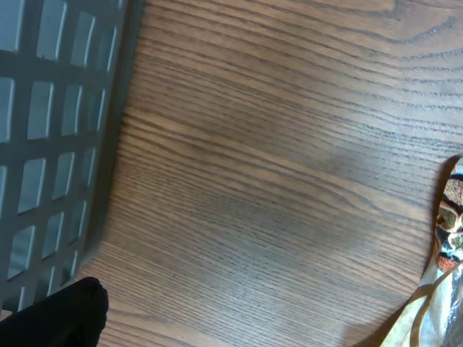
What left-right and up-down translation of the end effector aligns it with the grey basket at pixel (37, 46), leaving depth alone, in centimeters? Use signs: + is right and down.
-10.1, -6.4
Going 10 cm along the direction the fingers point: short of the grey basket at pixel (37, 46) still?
No
